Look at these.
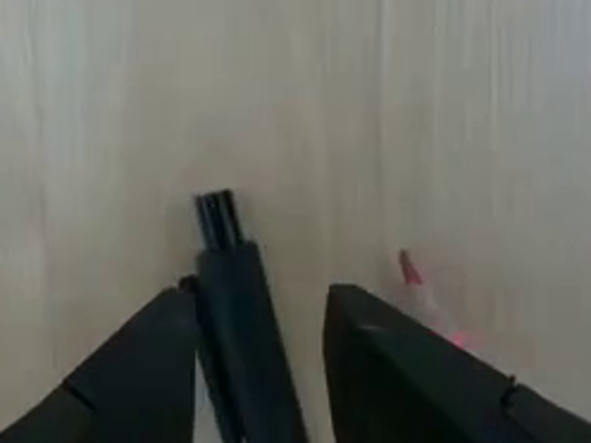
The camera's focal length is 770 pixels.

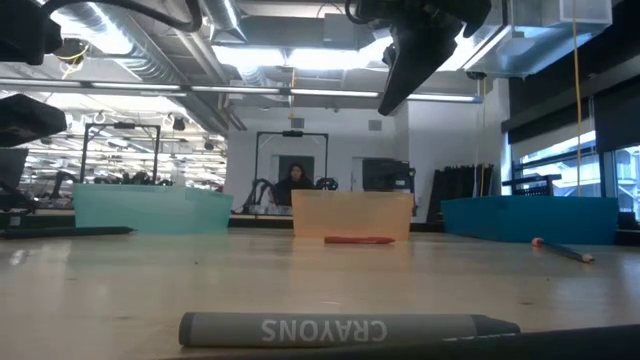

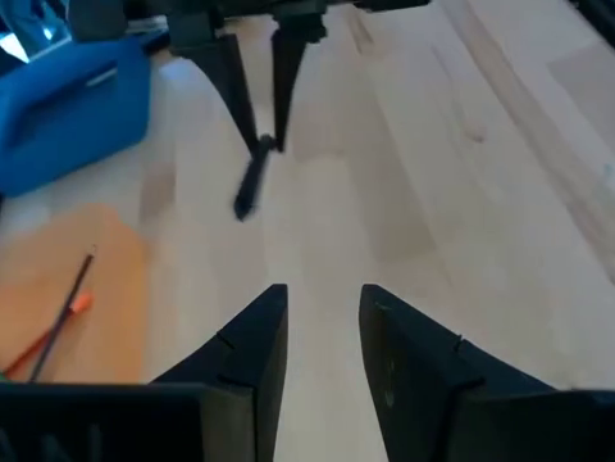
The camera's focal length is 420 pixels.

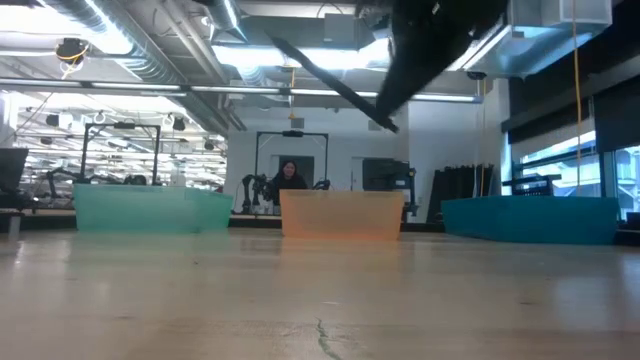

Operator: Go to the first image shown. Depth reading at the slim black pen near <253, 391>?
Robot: 13 centimetres or so.
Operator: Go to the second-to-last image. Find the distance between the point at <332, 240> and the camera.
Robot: Roughly 36 centimetres from the viewpoint.
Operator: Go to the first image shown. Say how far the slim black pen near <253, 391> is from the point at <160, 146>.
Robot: Around 4 centimetres, point to point.
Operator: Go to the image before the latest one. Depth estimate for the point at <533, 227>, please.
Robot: I'd say 31 centimetres.
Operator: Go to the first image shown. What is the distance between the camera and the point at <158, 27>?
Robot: Maybe 12 centimetres.
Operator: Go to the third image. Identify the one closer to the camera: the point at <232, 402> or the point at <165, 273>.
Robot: The point at <232, 402> is closest.
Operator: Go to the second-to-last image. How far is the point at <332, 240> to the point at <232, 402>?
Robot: Looks like 31 centimetres.
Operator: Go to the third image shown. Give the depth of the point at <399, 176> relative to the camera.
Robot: It's about 37 centimetres away.
